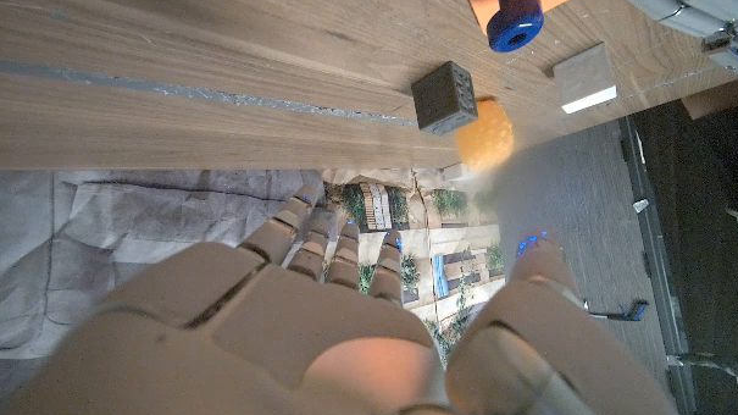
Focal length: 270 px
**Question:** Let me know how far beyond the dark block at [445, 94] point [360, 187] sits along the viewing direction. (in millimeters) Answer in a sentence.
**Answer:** Subtracting the depth of the dark block at [445, 94] from that of point [360, 187] gives 389 mm.

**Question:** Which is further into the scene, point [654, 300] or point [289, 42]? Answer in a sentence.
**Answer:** Comparing point [654, 300] with point [289, 42], the object at greater depth is point [654, 300].

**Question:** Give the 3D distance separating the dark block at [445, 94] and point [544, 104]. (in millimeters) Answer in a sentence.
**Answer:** The direct distance between the dark block at [445, 94] and point [544, 104] works out to 310 mm.

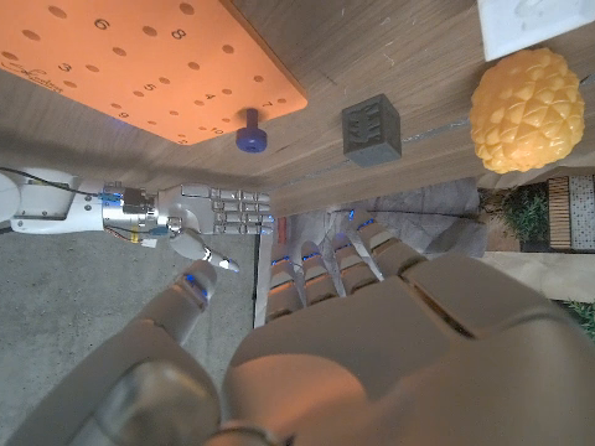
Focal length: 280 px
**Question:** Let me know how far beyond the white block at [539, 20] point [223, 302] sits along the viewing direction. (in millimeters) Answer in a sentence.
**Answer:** Subtracting the depth of the white block at [539, 20] from that of point [223, 302] gives 845 mm.

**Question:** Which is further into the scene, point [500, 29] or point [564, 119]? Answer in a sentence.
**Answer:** Comparing point [500, 29] with point [564, 119], the object at greater depth is point [564, 119].

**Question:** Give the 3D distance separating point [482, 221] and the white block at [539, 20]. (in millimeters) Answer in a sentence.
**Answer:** The direct distance between point [482, 221] and the white block at [539, 20] works out to 466 mm.

